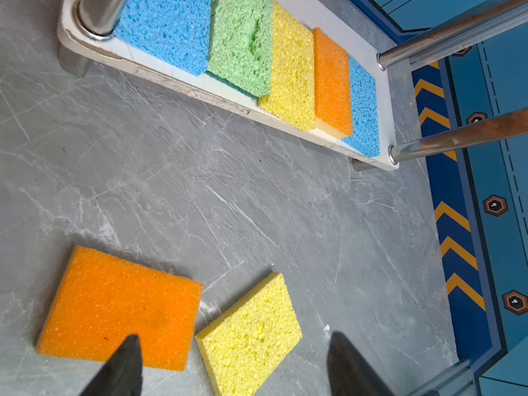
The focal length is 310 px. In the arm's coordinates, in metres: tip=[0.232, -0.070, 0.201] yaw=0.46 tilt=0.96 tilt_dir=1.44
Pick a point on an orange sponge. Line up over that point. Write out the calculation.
Orange sponge: pixel (119, 299)
Spot straight below the gripper: (79, 307)
Offset right in the picture ≈ 0.028 m
Offset up in the picture ≈ 0.004 m
Picture right, in the arm's axes = (cos(yaw), sin(yaw)) = (cos(0.46), sin(0.46)) = (0.896, 0.444)
Picture up, in the arm's axes = (-sin(yaw), cos(yaw)) = (-0.444, 0.896)
Move = offset right × picture right + offset up × picture up = 0.028 × (0.896, 0.444) + 0.004 × (-0.444, 0.896) = (0.023, 0.016) m
Target = tip + move = (0.232, -0.070) + (0.023, 0.016) = (0.255, -0.054) m
Distance to move = √(0.023² + 0.016²) = 0.028 m
Lined up to begin with (within 0.02 m)? 0.028 ≥ 0.02, so no
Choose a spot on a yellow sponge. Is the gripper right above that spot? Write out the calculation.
Yellow sponge: pixel (249, 339)
Spot straight below the gripper: (79, 307)
Offset right in the picture ≈ 0.166 m
Offset up in the picture ≈ -0.040 m
Picture right, in the arm's axes = (cos(yaw), sin(yaw)) = (cos(0.46), sin(0.46)) = (0.896, 0.444)
Picture up, in the arm's axes = (-sin(yaw), cos(yaw)) = (-0.444, 0.896)
Move = offset right × picture right + offset up × picture up = 0.166 × (0.896, 0.444) + (-0.040) × (-0.444, 0.896) = (0.166, 0.038) m
Target = tip + move = (0.232, -0.070) + (0.166, 0.038) = (0.398, -0.032) m
Distance to move = √(0.166² + 0.038²) = 0.170 m
Lined up (within 0.02 m)? 0.170 ≥ 0.02, so no
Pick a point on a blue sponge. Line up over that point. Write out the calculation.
Blue sponge: pixel (165, 16)
Spot straight below the gripper: (79, 307)
Offset right in the picture ≈ 0.021 m
Offset up in the picture ≈ 0.202 m
Picture right, in the arm's axes = (cos(yaw), sin(yaw)) = (cos(0.46), sin(0.46)) = (0.896, 0.444)
Picture up, in the arm's axes = (-sin(yaw), cos(yaw)) = (-0.444, 0.896)
Move = offset right × picture right + offset up × picture up = 0.021 × (0.896, 0.444) + 0.202 × (-0.444, 0.896) = (-0.071, 0.190) m
Target = tip + move = (0.232, -0.070) + (-0.071, 0.190) = (0.161, 0.120) m
Distance to move = √((-0.071)² + 0.190²) = 0.203 m
Lined up to begin with (within 0.02 m)? 0.203 ≥ 0.02, so no
